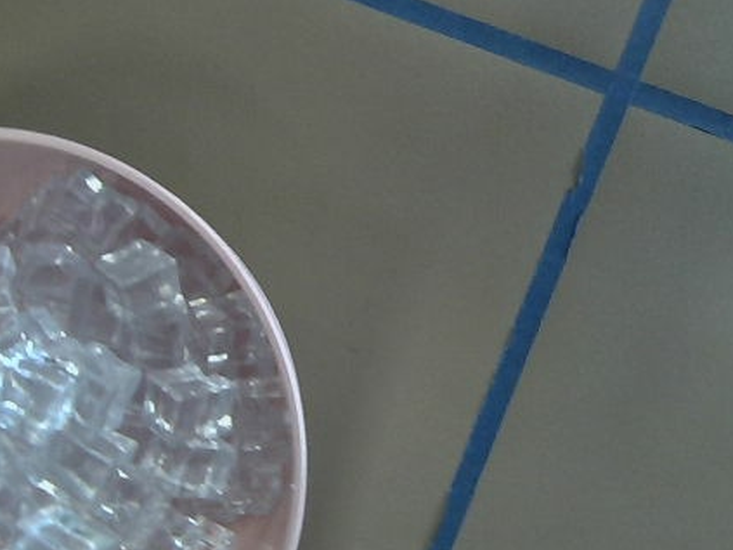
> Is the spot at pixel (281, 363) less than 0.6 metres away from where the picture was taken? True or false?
true
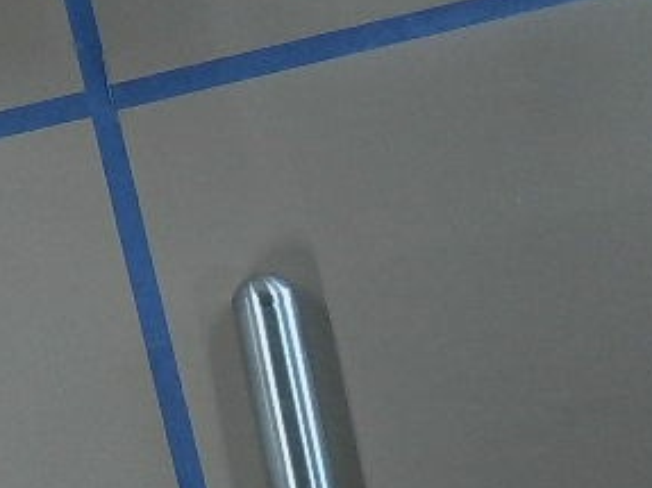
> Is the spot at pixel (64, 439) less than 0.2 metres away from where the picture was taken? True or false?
false
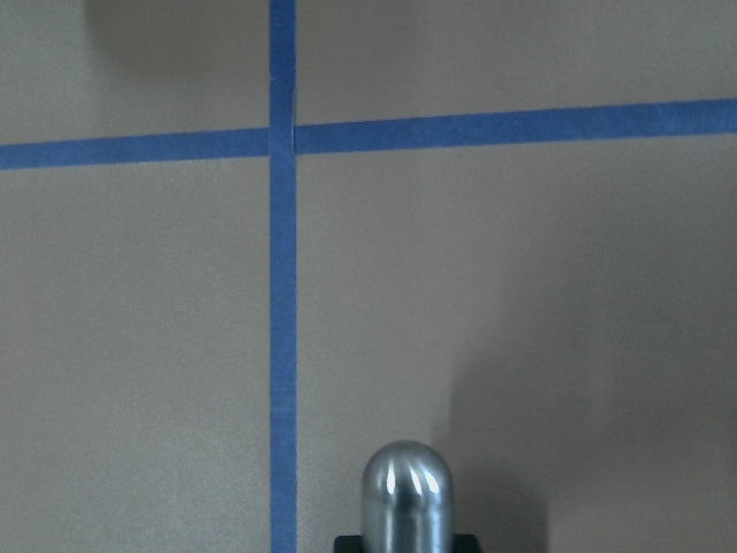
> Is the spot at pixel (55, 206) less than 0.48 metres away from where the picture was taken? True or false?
true
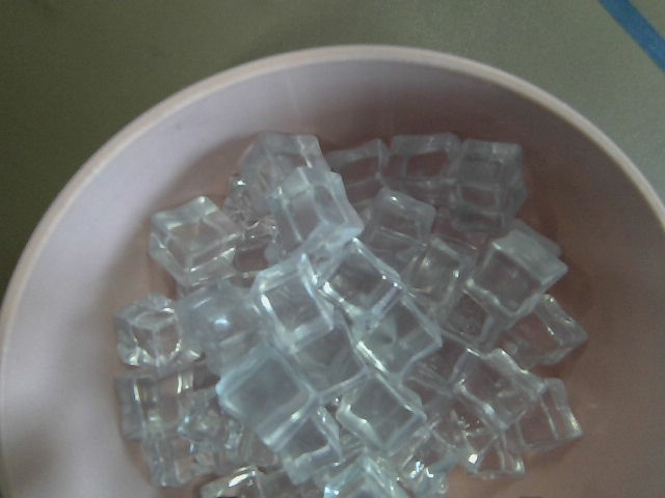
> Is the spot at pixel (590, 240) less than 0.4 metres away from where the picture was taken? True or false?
true
